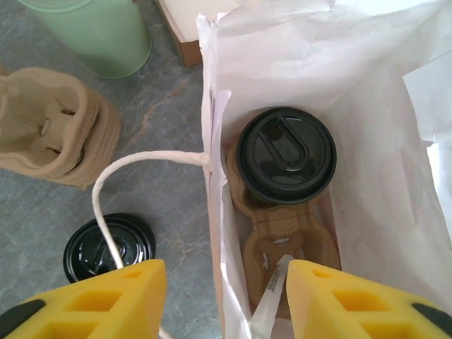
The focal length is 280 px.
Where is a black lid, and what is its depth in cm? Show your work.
Location: (286, 148)
Endpoints: (237, 155), (336, 155)
Size in pixels = 336 - 237 = 99 px
Physical size ≈ 8.5 cm
Distance from the camera = focal length · physical size / size in pixels = 280 · 8.5 / 99 = 24.0 cm
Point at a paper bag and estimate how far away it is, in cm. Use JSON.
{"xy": [332, 59], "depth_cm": 17.2}
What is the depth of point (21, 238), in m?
0.360
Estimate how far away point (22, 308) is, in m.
0.061
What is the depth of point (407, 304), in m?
0.062
